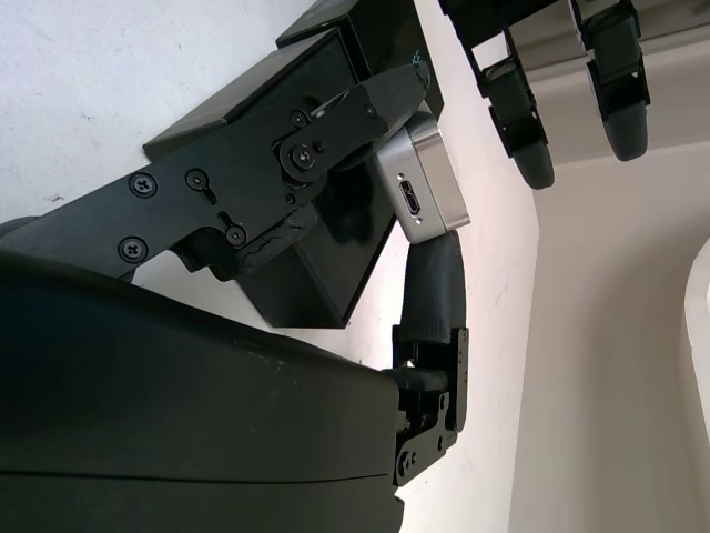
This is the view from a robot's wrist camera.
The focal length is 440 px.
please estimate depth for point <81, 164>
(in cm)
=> 12.1 cm
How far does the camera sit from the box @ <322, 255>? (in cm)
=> 15.9 cm
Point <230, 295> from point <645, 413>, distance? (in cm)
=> 67.1 cm
